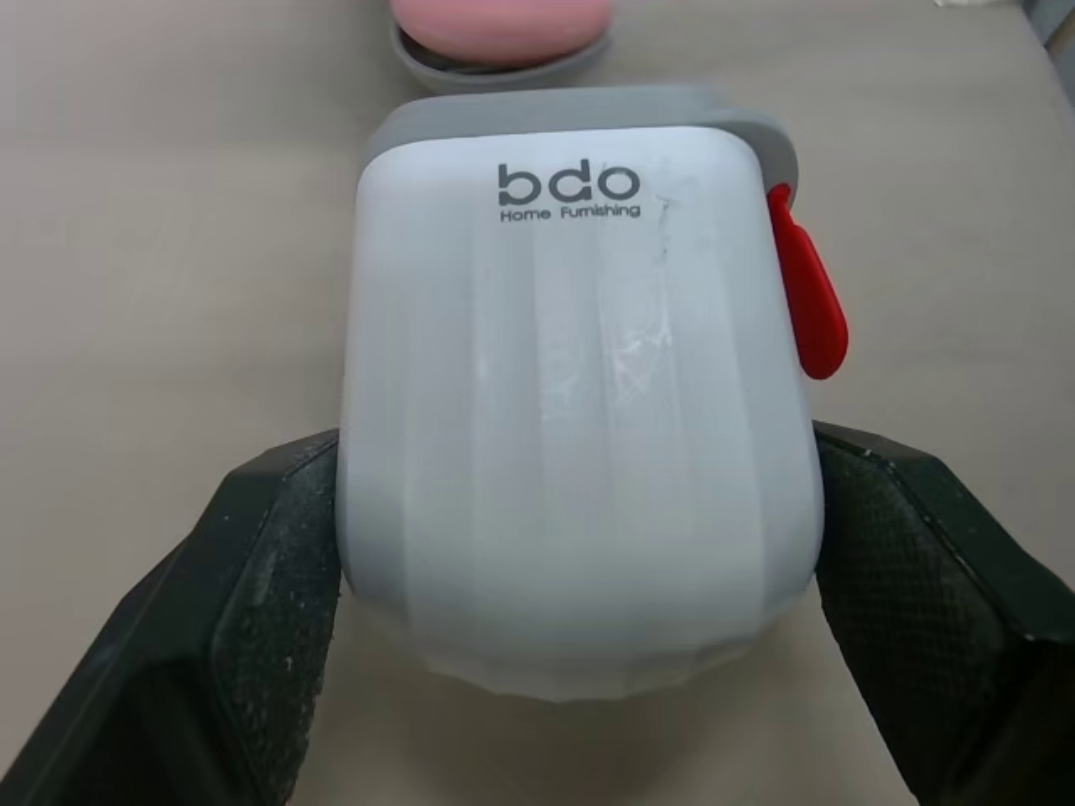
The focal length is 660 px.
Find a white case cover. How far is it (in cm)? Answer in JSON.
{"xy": [571, 385], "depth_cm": 7.7}
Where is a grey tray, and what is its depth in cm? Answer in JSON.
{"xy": [506, 74], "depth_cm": 16.7}
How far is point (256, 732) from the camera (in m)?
0.06
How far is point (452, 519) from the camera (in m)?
0.07
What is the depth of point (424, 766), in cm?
7.2
